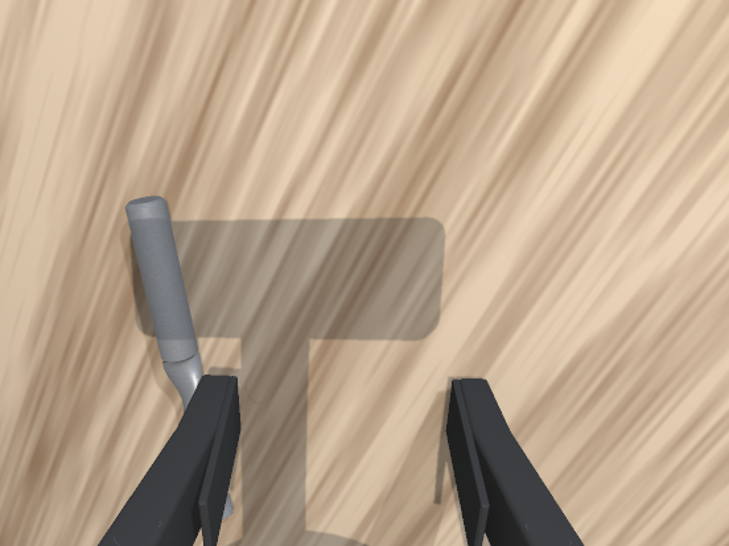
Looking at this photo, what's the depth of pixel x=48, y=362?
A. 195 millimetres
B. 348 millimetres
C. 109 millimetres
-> A. 195 millimetres
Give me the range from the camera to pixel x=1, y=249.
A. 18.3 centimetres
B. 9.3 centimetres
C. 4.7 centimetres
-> A. 18.3 centimetres
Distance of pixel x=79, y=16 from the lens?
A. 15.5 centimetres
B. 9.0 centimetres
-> A. 15.5 centimetres
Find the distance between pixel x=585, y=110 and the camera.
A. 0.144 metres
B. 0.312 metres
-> A. 0.144 metres
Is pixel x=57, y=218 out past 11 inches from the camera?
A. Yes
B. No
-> B. No
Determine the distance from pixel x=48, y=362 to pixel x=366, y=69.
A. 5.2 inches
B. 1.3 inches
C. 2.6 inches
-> A. 5.2 inches
